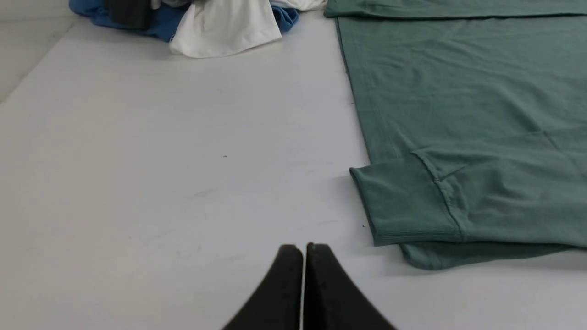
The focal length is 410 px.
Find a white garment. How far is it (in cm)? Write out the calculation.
Location: (227, 26)
Endpoints: (177, 29), (278, 29)
Size in pixels = 278 − 177 = 101 px
True size ≈ 13.0 cm
Distance from the camera = focal length × true size ÷ size in pixels = 410 × 13.0 ÷ 101 = 52.8 cm
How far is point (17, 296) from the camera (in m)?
0.271
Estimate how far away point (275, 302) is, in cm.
8.3
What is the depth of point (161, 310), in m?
0.257
